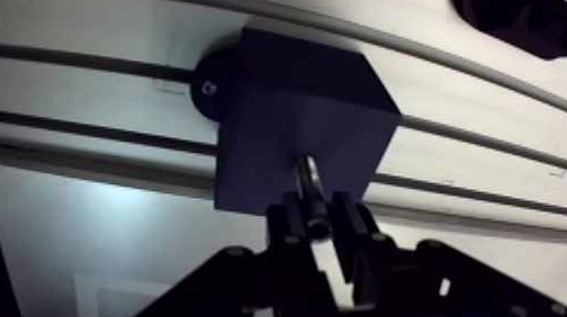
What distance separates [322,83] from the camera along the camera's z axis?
0.198 m

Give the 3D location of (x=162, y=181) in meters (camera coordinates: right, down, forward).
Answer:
(-0.082, 0.016, 0.286)

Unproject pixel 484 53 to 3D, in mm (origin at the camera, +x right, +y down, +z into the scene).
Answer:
(133, -69, 257)

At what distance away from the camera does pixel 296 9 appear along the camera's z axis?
0.237m

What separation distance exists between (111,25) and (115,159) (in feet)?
0.318

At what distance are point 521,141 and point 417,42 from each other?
5.01 inches

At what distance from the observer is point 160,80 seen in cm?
24.7

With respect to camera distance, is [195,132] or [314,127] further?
[195,132]

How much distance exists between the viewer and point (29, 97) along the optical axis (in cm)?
24.0

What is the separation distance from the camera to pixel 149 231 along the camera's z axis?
0.305 metres

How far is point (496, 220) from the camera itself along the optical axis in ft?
1.181

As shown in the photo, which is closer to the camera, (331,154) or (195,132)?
(331,154)

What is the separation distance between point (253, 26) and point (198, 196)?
12.2 cm

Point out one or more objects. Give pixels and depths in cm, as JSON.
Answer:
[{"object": "dark block", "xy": [294, 120], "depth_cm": 19.1}, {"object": "slotted table", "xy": [102, 32], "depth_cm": 22.4}]

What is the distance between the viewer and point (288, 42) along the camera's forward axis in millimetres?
231

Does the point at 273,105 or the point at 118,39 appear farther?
the point at 118,39

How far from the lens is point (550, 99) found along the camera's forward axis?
29.2 cm

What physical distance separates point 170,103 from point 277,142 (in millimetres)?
93
